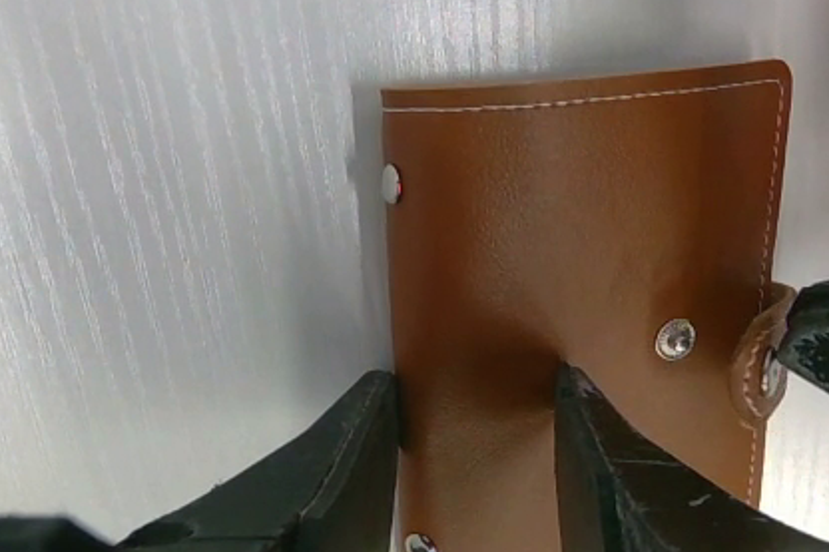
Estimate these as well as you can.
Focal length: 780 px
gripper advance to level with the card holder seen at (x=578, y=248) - 0.6 inches
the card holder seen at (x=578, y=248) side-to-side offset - 0.7 inches to the right
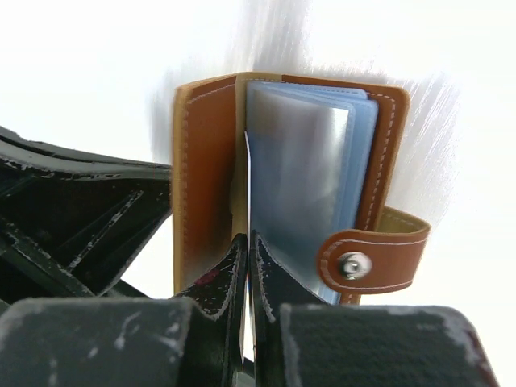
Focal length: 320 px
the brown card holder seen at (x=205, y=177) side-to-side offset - 0.7 inches to the left
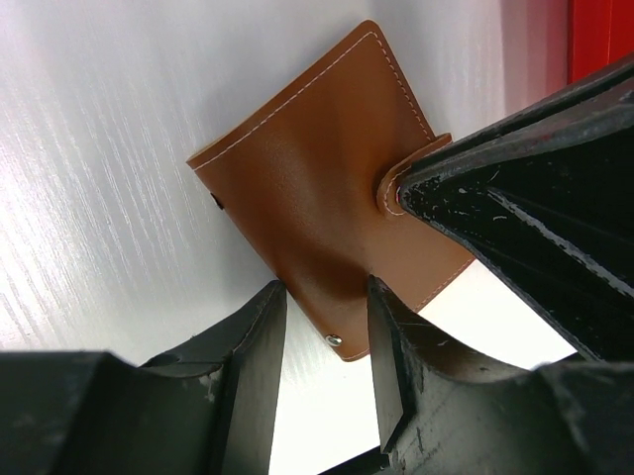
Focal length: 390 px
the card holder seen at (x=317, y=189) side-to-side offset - 0.1 inches to the left
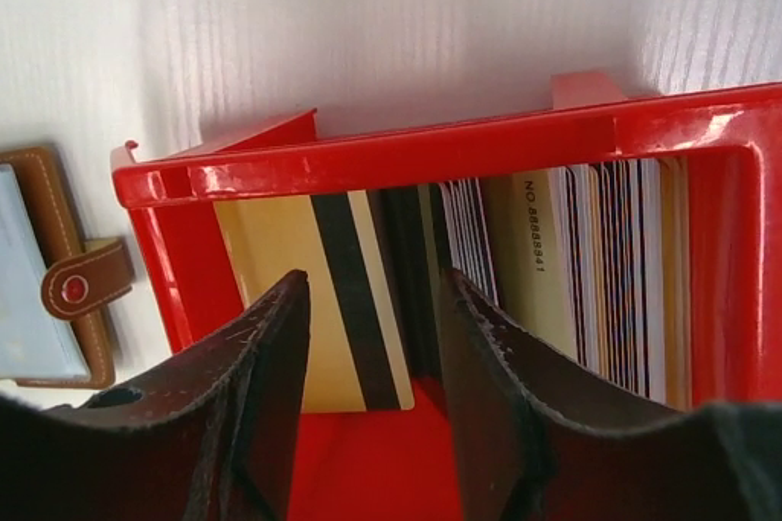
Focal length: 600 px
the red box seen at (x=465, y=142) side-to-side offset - 0.7 inches to the right
